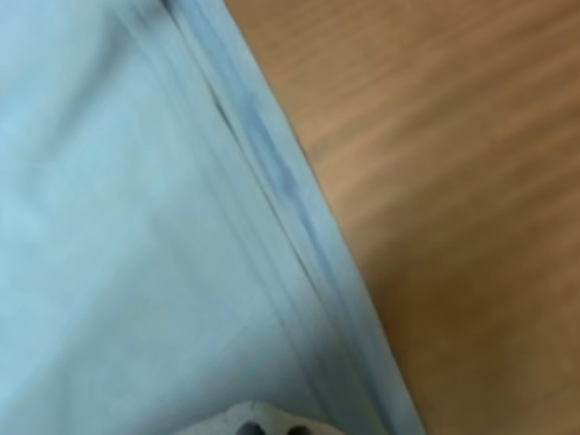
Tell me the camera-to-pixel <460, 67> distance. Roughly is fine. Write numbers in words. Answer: Nineteen centimetres
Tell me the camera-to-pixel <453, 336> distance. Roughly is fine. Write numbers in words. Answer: Nineteen centimetres
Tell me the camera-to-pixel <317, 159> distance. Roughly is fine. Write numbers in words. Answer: Twenty centimetres
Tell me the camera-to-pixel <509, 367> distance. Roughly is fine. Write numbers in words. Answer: Nineteen centimetres
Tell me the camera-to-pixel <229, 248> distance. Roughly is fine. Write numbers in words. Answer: Twenty centimetres
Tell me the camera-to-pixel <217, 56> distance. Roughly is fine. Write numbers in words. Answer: Twenty centimetres
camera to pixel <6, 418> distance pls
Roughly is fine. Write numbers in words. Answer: Twenty-one centimetres
